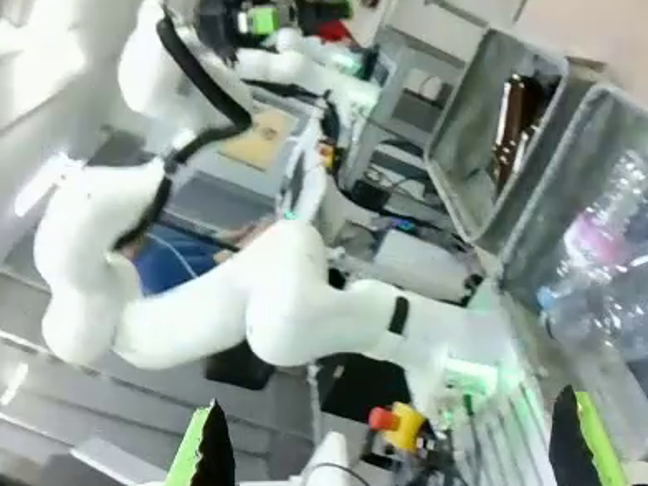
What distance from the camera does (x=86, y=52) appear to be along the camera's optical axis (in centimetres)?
414.0

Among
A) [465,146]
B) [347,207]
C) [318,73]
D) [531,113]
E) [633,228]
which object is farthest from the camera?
[347,207]

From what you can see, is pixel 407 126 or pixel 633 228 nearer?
pixel 633 228

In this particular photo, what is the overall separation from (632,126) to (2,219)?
4078mm

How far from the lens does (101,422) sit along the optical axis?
3109 mm

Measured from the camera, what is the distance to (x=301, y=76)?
212.1 centimetres

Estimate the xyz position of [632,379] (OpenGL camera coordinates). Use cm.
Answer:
(24.8, -10.8, -43.2)

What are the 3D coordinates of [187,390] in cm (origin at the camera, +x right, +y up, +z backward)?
(-80.7, -89.1, -347.7)

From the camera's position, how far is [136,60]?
2.050 ft

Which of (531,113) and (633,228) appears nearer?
(633,228)

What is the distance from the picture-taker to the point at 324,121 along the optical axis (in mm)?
2390

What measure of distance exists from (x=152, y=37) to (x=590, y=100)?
443 mm

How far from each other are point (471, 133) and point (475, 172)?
0.181ft

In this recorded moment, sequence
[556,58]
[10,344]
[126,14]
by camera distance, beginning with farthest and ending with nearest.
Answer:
[126,14]
[10,344]
[556,58]

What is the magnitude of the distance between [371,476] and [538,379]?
79.0 cm

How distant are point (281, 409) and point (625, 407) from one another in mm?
3396

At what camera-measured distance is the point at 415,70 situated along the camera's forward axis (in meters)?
2.171

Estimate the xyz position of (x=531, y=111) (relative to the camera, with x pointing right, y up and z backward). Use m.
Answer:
(0.248, 0.154, -0.679)

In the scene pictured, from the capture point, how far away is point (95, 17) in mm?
4057

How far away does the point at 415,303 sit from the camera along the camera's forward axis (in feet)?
2.910

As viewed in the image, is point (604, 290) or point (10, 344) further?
point (10, 344)

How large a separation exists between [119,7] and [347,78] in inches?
124.89

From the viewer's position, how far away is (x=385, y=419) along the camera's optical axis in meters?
1.028
